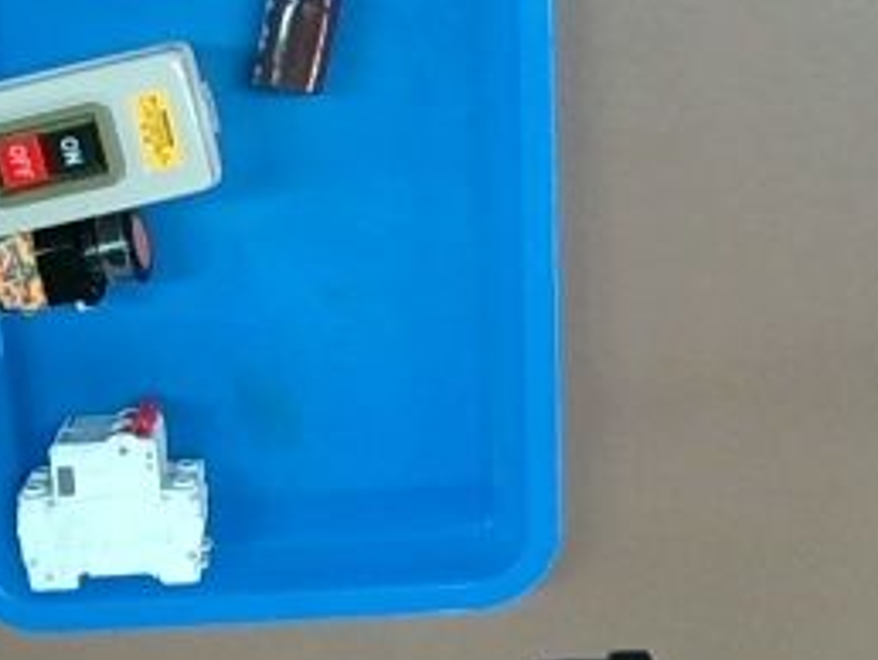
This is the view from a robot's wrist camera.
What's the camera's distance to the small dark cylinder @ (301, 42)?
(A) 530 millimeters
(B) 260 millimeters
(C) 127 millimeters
A
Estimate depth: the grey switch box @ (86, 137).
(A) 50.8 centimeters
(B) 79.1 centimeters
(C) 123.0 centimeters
A
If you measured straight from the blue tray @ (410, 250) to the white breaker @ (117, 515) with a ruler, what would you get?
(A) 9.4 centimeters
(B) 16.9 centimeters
B
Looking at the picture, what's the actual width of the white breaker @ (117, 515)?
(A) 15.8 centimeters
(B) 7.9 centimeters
B
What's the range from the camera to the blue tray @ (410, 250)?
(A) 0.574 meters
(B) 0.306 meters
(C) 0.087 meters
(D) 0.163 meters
A
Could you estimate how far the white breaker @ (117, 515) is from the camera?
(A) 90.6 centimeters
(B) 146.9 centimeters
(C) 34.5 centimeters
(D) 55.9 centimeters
D
